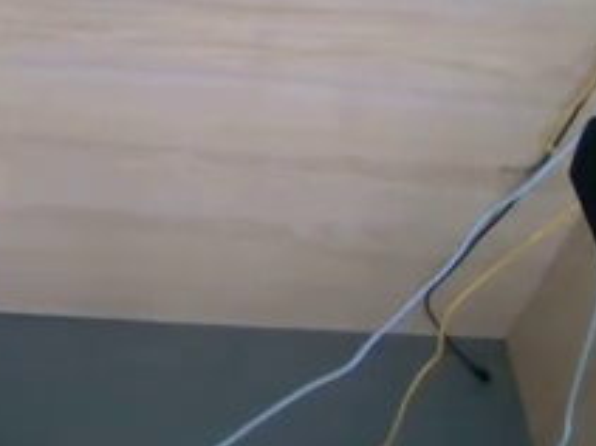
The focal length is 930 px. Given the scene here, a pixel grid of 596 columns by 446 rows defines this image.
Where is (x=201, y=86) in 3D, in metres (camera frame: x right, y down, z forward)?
(-0.102, -0.144, 1.000)

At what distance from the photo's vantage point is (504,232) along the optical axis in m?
1.228

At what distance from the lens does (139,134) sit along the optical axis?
1043 millimetres

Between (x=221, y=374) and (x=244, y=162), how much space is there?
33.5cm

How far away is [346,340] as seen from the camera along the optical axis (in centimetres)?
134.6

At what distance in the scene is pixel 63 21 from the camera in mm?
915

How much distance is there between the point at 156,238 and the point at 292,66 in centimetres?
31.1

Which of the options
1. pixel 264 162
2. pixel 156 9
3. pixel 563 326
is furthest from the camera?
pixel 563 326

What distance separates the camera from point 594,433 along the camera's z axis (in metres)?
1.180

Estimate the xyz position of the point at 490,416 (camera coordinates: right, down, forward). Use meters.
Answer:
(0.249, 0.256, 1.319)

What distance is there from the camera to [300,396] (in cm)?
128.2

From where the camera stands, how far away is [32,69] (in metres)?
0.954

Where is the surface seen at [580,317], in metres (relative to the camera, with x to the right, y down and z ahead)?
(0.335, 0.114, 1.213)

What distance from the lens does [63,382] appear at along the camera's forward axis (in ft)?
4.032

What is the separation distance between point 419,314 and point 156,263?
372 mm

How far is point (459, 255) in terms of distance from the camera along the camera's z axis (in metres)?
1.255

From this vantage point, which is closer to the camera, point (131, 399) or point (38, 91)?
point (38, 91)

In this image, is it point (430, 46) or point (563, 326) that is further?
point (563, 326)

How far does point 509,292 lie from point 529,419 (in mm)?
168

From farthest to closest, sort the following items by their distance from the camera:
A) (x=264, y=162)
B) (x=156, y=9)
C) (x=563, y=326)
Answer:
(x=563, y=326)
(x=264, y=162)
(x=156, y=9)

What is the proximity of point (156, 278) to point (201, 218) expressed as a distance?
128mm

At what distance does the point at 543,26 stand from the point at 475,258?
1.193 ft
